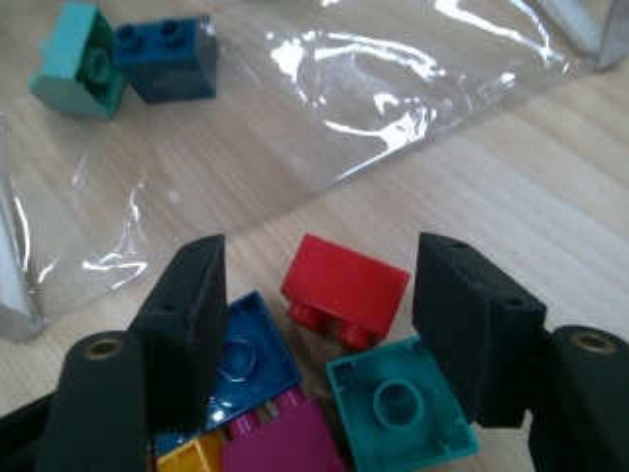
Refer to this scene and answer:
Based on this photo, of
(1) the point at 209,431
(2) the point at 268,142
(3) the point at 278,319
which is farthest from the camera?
(2) the point at 268,142

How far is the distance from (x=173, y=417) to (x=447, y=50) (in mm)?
167

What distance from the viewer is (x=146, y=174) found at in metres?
0.17

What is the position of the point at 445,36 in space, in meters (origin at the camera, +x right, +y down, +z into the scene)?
(0.053, -0.081, 0.177)

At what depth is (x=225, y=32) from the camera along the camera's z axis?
0.19 metres

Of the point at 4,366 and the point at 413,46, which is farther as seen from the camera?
the point at 413,46

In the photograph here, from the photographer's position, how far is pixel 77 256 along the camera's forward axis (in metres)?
0.16

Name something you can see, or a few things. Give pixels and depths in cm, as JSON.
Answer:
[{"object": "magenta brick", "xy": [284, 443], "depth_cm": 12.0}, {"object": "teal brick", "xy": [396, 413], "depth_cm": 12.1}, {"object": "blue brick", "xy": [254, 358], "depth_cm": 13.2}, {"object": "red brick", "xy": [346, 286], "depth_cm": 11.9}]

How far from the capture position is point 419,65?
0.571 ft

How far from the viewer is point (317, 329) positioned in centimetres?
13.5

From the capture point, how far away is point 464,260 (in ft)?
0.29

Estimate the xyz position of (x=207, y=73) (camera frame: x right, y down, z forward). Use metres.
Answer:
(-0.043, -0.064, 0.167)

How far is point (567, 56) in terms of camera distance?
0.557 feet

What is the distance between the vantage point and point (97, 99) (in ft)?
0.57

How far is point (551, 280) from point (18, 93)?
0.23 meters

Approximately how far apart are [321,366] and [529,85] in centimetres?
13.1

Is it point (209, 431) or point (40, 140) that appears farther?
point (40, 140)

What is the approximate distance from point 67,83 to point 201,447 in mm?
136
